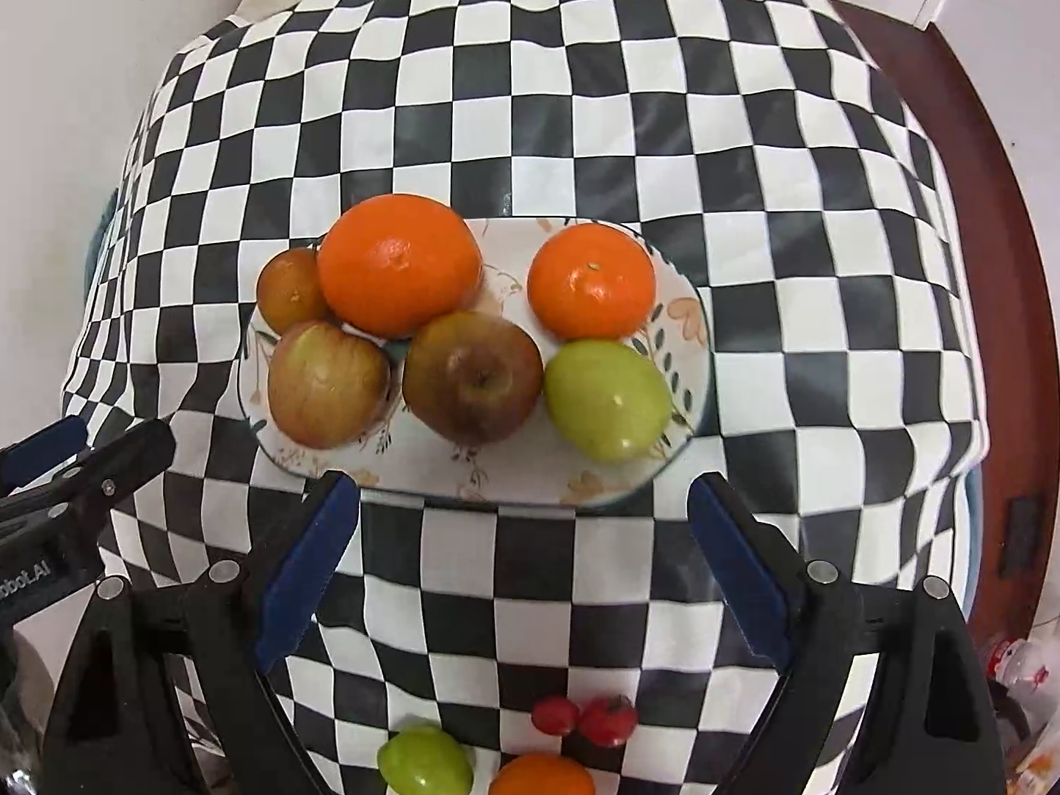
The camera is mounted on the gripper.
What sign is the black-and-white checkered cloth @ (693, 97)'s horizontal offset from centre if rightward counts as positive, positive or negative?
Positive.
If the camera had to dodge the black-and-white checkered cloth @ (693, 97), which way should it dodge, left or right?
Left.
